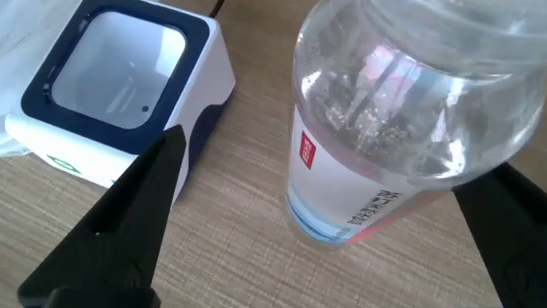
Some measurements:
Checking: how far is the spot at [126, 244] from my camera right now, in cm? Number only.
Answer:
8.0
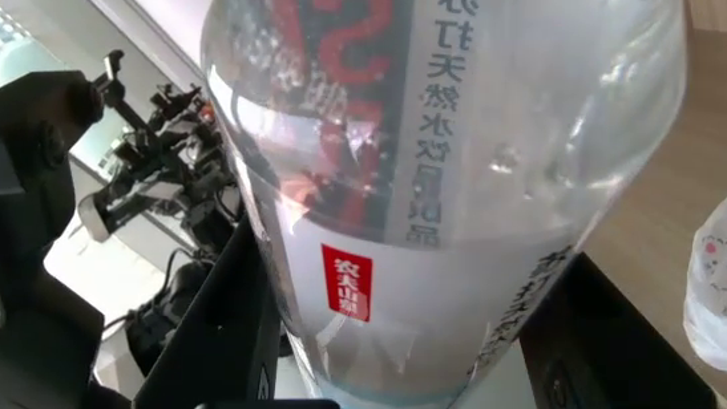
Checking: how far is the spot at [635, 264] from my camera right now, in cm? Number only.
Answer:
59.2
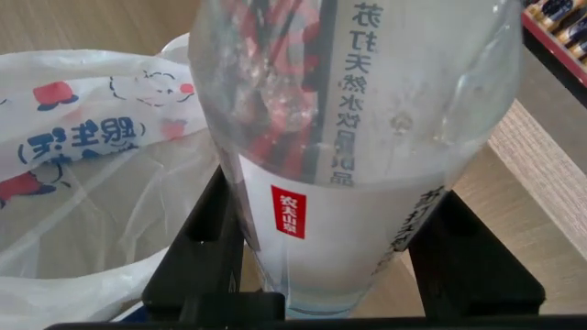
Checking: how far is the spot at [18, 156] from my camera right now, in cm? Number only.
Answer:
23.8
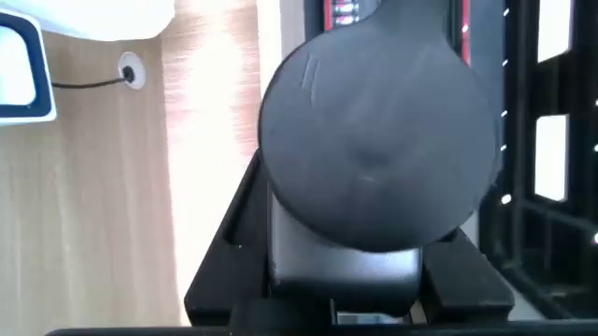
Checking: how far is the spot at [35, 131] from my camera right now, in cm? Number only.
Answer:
35.1
